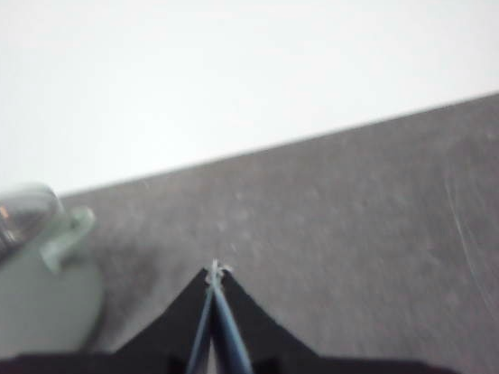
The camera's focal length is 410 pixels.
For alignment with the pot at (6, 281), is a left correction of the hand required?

yes

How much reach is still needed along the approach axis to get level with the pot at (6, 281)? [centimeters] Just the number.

16.7

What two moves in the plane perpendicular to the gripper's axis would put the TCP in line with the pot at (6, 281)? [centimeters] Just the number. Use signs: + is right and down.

(-16.8, 10.8)

